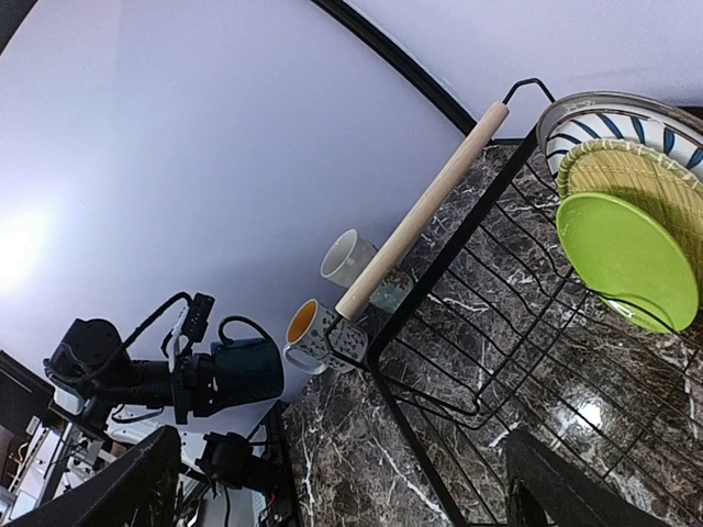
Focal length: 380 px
Q1. If the gripper moves 7.1 centimeters forward, will its fingertips undershoot the grey patterned plate at (615,116)?
Options: Yes | No
A1. Yes

Q2. In the camera image, which side of the hand is the yellow plate at (625,165) on: right or left?
Options: right | left
A2. right

Q3. Must the grey patterned plate at (615,116) travel right to line up horizontally with the gripper, which stays where it is?
Options: No | Yes
A3. No

Q4. Can you tell me whether moving the gripper 20 centimeters forward would bring its fingertips beyond the yellow plate at (625,165)?
Options: Yes | No
A4. Yes

